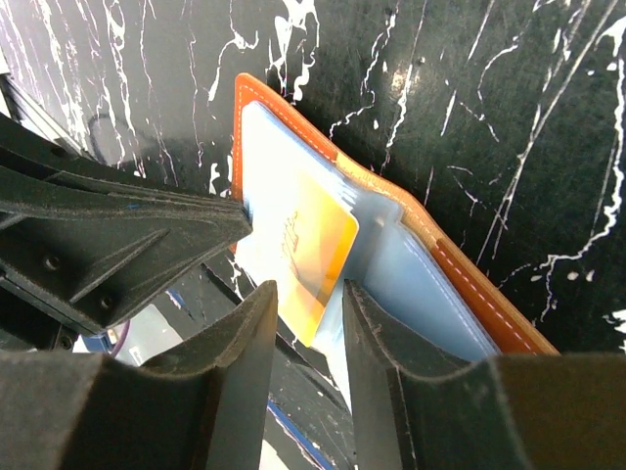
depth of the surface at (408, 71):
0.11 metres
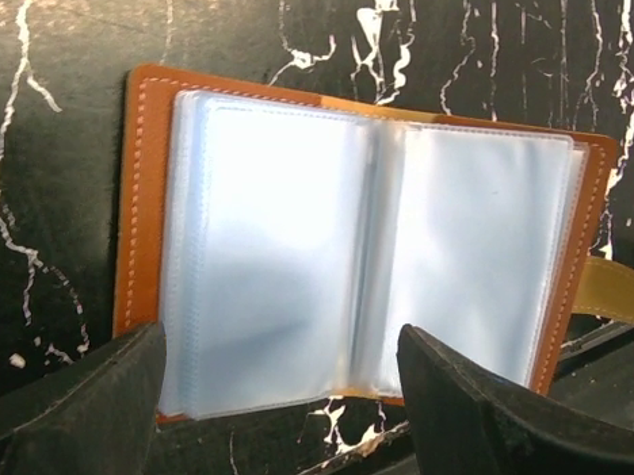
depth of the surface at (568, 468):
0.06 metres
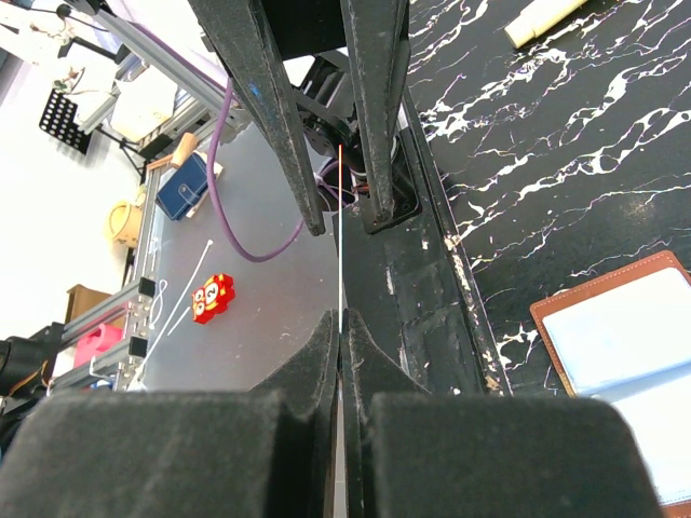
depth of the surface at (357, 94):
0.13 metres
